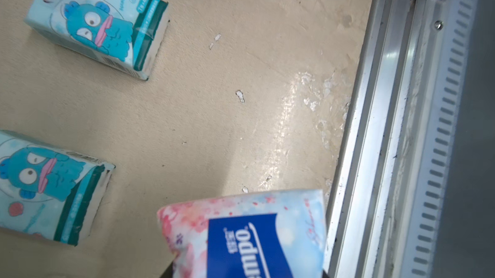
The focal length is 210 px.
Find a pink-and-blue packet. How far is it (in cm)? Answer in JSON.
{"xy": [246, 243], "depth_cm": 7.5}
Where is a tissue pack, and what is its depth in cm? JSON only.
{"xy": [31, 188], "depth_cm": 12.3}
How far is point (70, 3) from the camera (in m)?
0.130
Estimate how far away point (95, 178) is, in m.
0.134
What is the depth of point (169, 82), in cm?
17.0
